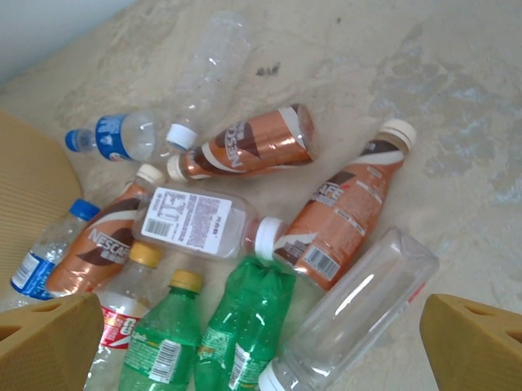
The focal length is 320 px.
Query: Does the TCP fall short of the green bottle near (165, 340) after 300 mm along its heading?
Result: No
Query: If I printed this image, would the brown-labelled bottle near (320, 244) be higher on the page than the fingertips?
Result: Yes
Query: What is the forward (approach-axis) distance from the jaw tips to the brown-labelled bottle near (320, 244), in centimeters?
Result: 13.0 cm
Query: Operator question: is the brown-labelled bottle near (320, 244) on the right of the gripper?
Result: Yes
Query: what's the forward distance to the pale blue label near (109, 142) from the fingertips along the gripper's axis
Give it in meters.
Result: 0.284 m
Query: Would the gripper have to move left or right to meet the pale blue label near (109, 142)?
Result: Left
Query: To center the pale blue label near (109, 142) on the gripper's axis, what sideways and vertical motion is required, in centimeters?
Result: 17.6 cm to the left, 4.1 cm down
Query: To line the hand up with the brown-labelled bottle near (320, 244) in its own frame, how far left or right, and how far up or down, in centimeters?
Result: 4.4 cm to the right, 7.1 cm down
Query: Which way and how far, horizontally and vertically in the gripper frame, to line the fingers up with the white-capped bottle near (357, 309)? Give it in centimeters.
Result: 6.5 cm to the right, 9.5 cm down
